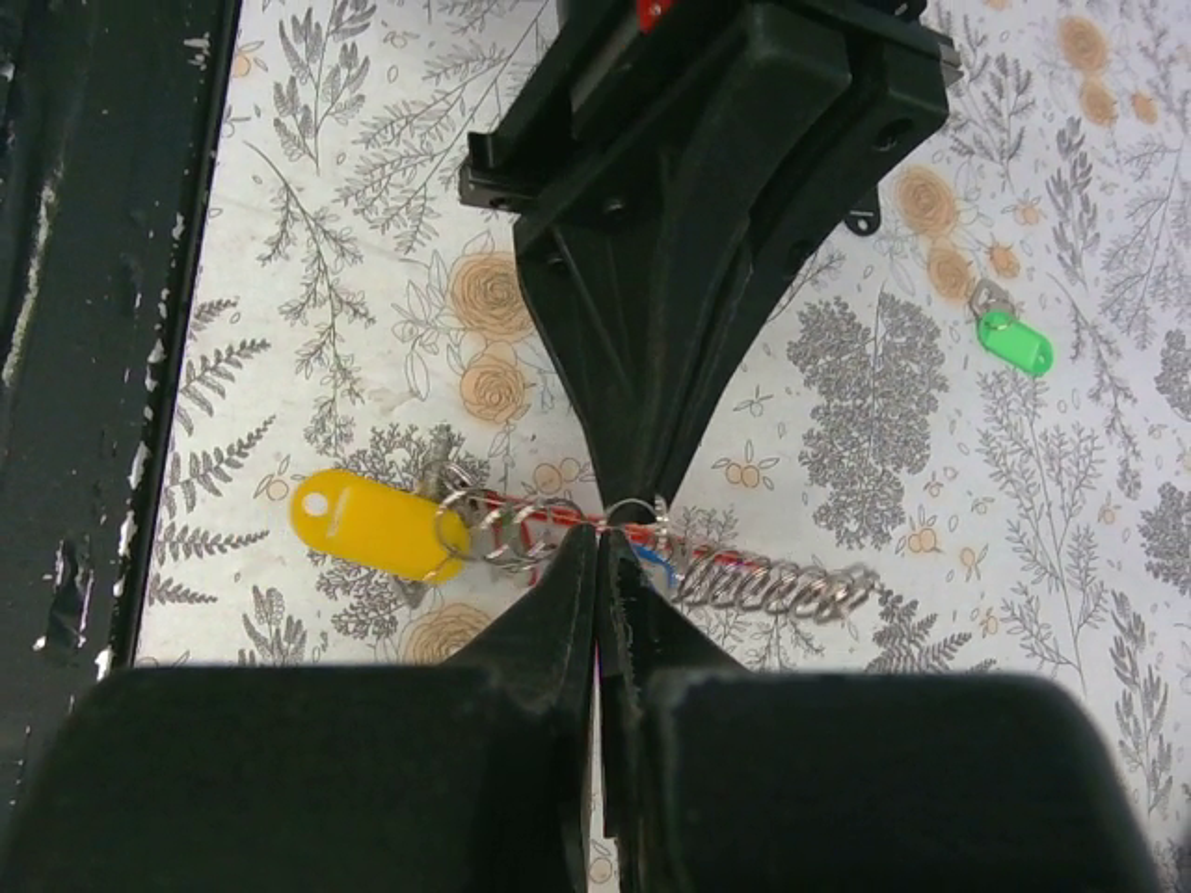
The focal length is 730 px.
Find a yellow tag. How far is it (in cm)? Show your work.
Position in the image: (365, 521)
Opposite edges: (292, 498), (445, 549)
Span in pixels = sqrt((445 - 292)^2 + (549 - 498)^2) = 161 px
Actual span ≈ 4.1 cm
Distance from the camera = focal length * actual span / span in pixels = 730 * 4.1 / 161 = 18.6 cm
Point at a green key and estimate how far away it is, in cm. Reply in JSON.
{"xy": [1002, 333], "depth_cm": 37.3}
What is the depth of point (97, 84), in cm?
27.2
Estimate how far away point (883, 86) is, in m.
0.133
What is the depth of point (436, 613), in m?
0.274
